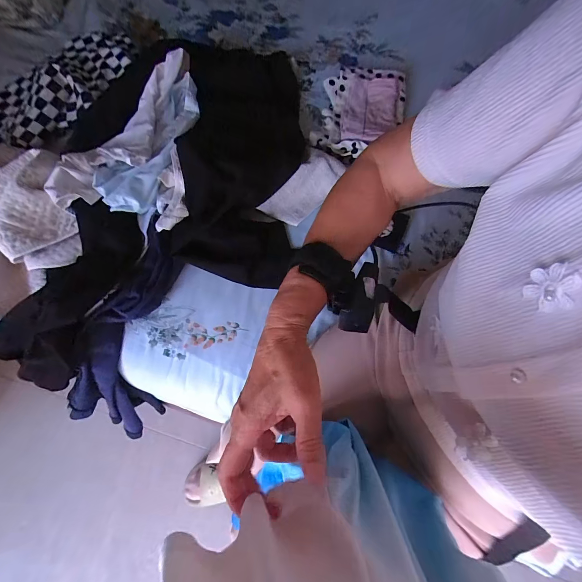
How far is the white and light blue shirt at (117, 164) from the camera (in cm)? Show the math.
Endpoints: (46, 193), (188, 54)
Actual span ~ 36.1 cm
Apparent span = sqrt((188 - 46)**2 + (193 - 54)**2) = 199 px
Focal length ~ 300 px
Distance from the camera = focal length * actual span / apparent span = 300 * 36.1 / 199 = 54.4 cm
